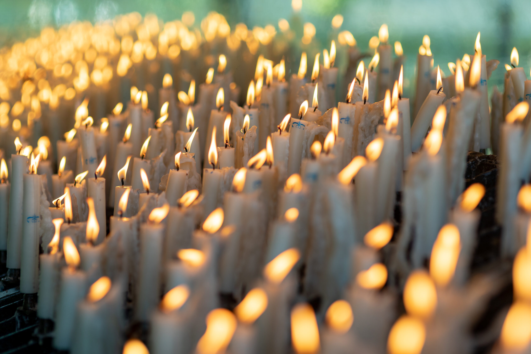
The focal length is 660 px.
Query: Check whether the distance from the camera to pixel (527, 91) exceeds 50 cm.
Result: yes
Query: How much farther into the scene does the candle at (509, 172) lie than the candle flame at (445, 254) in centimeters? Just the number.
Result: 12.9
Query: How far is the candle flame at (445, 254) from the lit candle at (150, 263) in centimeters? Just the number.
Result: 29.5
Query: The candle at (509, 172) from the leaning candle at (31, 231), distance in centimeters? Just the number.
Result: 55.3
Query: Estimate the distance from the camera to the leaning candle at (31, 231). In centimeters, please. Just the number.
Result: 80.7
